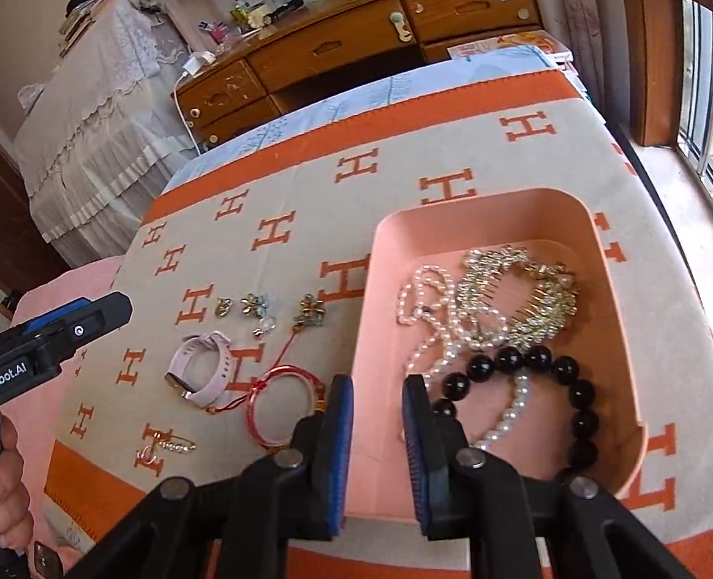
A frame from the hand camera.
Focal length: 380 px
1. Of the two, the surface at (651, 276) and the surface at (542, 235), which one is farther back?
The surface at (542, 235)
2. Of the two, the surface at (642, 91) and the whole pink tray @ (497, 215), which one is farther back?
The surface at (642, 91)
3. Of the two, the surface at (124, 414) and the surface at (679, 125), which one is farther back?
The surface at (679, 125)
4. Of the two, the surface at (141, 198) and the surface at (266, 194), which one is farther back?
The surface at (141, 198)
